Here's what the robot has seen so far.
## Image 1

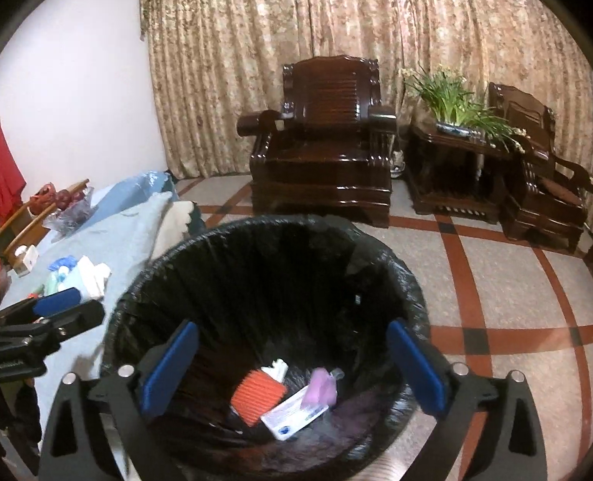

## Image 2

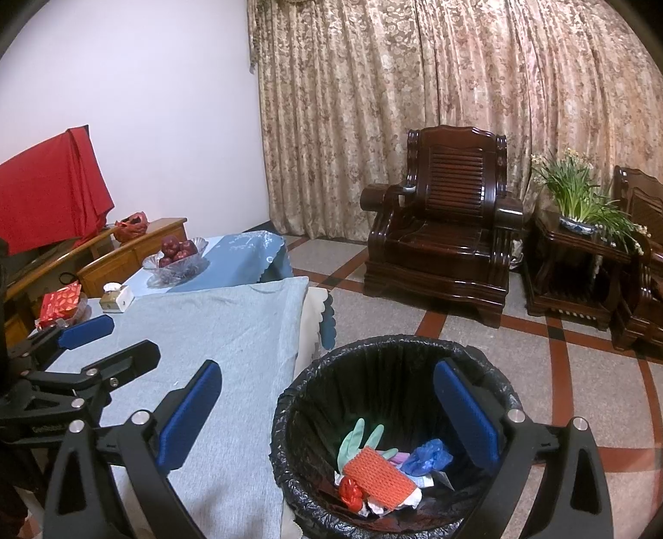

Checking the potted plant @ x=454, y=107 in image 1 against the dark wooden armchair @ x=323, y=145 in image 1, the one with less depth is the potted plant.
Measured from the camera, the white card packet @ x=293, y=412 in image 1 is 30.2 cm away.
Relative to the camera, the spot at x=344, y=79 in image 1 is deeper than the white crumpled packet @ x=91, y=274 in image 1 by 107.7 cm.
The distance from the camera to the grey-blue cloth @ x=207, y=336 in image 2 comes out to 51.5 cm.
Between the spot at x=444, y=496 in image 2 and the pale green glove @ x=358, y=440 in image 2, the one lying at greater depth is the pale green glove @ x=358, y=440 in image 2.
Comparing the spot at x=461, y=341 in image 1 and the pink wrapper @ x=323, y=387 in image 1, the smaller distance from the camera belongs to the pink wrapper @ x=323, y=387 in image 1.
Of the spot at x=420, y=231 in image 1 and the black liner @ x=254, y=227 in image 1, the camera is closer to the black liner @ x=254, y=227 in image 1.
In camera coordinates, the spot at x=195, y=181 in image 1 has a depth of 227.8 cm.
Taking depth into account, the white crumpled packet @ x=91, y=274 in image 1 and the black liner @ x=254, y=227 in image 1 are 30.4 cm apart.
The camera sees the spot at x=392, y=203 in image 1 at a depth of 141.3 cm.
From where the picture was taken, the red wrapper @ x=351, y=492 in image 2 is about 33.2 cm away.
